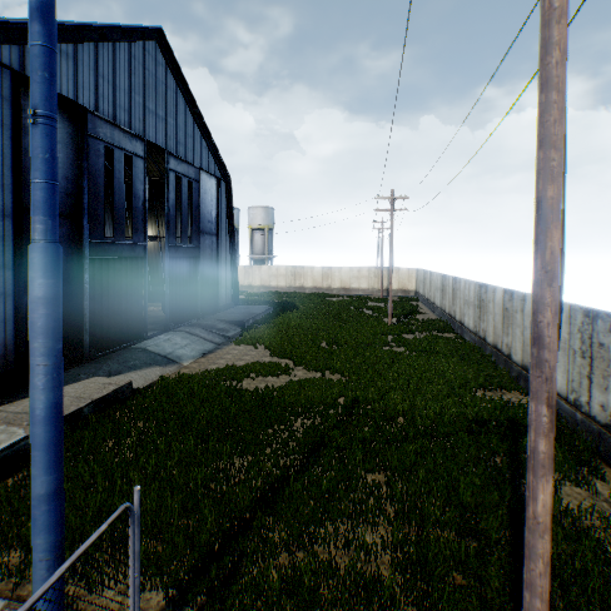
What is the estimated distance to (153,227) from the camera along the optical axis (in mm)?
34611

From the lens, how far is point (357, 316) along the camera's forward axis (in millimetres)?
32811

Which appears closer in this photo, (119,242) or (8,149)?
(8,149)

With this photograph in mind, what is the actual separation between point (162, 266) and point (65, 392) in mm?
24503

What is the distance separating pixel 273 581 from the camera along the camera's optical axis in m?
6.61

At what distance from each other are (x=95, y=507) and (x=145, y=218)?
15.5 metres

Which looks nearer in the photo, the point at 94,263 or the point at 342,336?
the point at 94,263

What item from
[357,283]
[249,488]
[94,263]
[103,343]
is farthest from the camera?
[357,283]

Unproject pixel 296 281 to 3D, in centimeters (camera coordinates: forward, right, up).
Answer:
(5462, -143, 350)

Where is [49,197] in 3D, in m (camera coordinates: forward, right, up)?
(3.74, -2.58, 1.09)

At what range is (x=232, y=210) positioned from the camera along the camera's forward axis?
3303 cm

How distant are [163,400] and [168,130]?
16401mm

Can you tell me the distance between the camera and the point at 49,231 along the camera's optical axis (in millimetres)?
3779

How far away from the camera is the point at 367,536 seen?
26.2 ft

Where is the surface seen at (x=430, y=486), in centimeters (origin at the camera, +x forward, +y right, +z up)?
(943, 267, -390)

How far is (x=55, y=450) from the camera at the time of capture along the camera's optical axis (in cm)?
407

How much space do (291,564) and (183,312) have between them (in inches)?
799

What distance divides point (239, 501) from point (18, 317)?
33.0 ft

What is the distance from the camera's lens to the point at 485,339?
21.6 m

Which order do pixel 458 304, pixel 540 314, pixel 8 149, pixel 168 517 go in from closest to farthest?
1. pixel 540 314
2. pixel 168 517
3. pixel 8 149
4. pixel 458 304

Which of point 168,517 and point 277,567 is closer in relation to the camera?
point 277,567

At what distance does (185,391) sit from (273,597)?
8913 millimetres

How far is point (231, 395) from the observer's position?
1453cm
